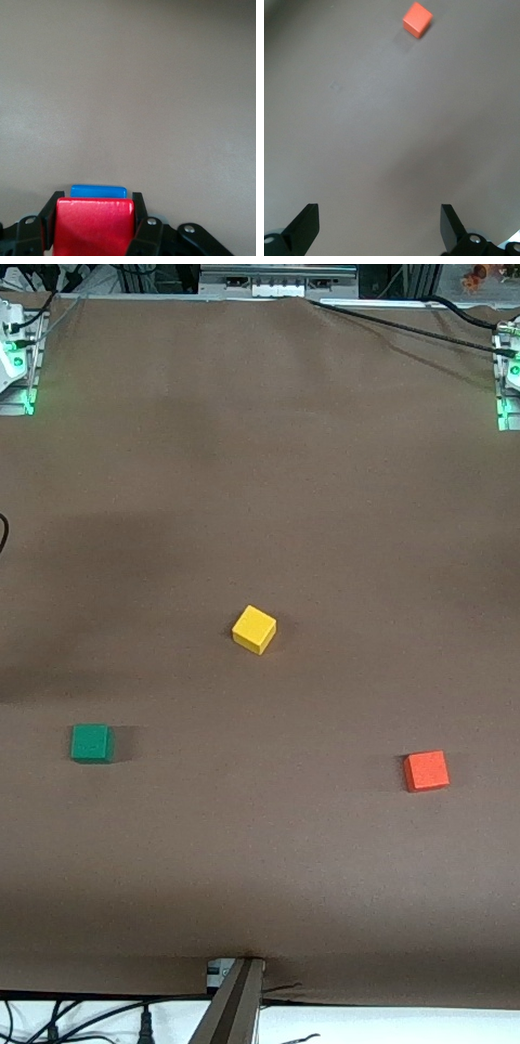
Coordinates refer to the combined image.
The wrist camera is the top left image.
measured depth of the spot at pixel (x=171, y=67): 26.8 cm.
measured depth of the red block at pixel (x=95, y=224): 12.8 cm.
measured depth of the blue cube at pixel (x=99, y=191): 18.0 cm.
